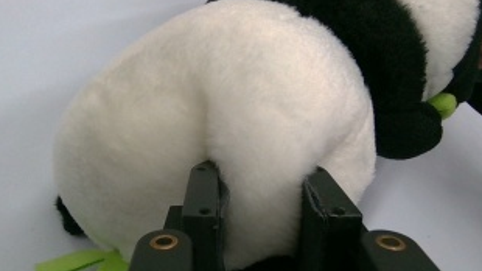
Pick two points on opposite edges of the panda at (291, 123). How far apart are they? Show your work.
Real size ≈ 8.7 cm
Edges: (172, 19), (365, 188)
Apparent size = √((365 − 172)² + (188 − 19)²) = 257 px
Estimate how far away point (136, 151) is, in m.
0.101
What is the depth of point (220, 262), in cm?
7.9
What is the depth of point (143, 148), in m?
0.100
